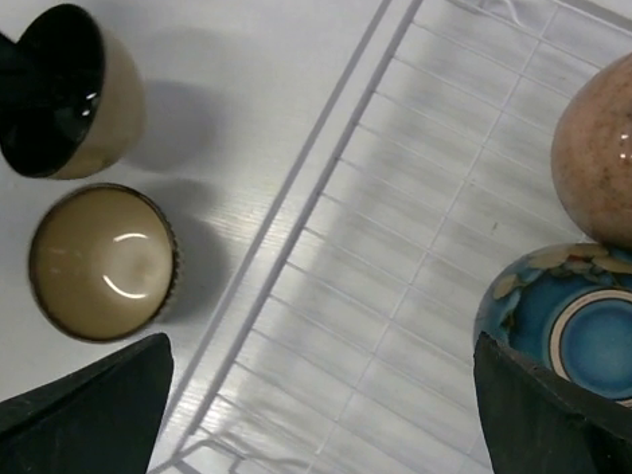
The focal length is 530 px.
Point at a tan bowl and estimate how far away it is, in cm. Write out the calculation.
Pixel: (105, 251)
Endpoints: (68, 194), (136, 330)
Span in the image = sqrt((136 - 68)^2 + (330 - 194)^2) = 152 px
Physical span ≈ 10.9 cm
Distance from the camera = focal length * physical span / span in the image = 530 * 10.9 / 152 = 38.0 cm
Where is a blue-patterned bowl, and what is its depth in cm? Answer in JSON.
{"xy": [586, 309], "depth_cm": 26.9}
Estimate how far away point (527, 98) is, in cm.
38.8
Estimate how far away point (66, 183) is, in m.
0.437
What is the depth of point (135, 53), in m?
0.435
